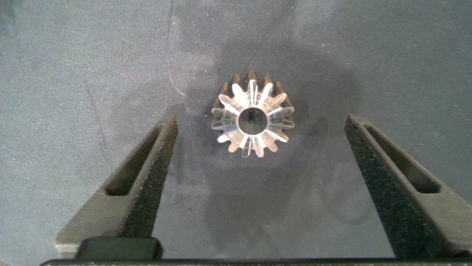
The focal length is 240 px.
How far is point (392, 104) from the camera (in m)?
0.141
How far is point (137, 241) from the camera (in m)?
0.064
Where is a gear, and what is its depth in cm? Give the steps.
Position in the image: (253, 119)
Endpoints: (217, 98), (284, 129)
Size in the image = √((284 - 217)² + (129 - 98)²) = 74 px
Real size ≈ 3.7 cm
Depth = focal length · real size / size in the image = 240 · 3.7 / 74 = 12.0 cm
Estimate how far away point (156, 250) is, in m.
0.065
